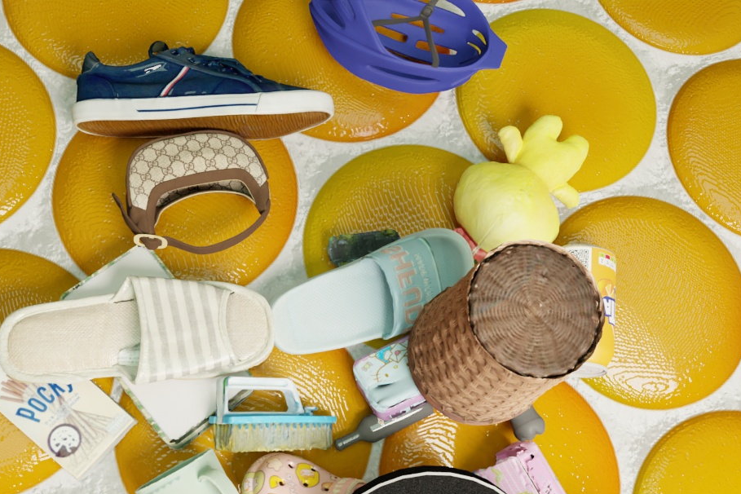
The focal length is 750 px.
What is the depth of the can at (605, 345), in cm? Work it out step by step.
Edge pixels: (589, 244), (597, 377)
Actual size across the line of sight: about 15.2 cm
Size in the image = sqrt((597 - 589)^2 + (377 - 244)^2) = 133 px
Depth = focal length * actual size / size in the image = 750 * 15.2 / 133 = 85.7 cm
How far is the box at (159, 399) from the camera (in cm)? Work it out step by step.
Edge pixels: (106, 264), (193, 440)
Actual size across the line of sight: about 21.0 cm
Size in the image = sqrt((193 - 106)^2 + (440 - 264)^2) = 196 px
Depth = focal length * actual size / size in the image = 750 * 21.0 / 196 = 80.4 cm
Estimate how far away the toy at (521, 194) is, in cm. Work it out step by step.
Edge pixels: (547, 114), (547, 242)
Actual size across the line of sight: about 15.1 cm
Size in the image = 242 - 114 = 128 px
Depth = focal length * actual size / size in the image = 750 * 15.1 / 128 = 88.5 cm
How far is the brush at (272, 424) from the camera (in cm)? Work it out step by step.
Edge pixels: (209, 418), (336, 418)
Actual size across the line of sight: about 13.2 cm
Size in the image = 336 - 209 = 127 px
Depth = focal length * actual size / size in the image = 750 * 13.2 / 127 = 78.0 cm
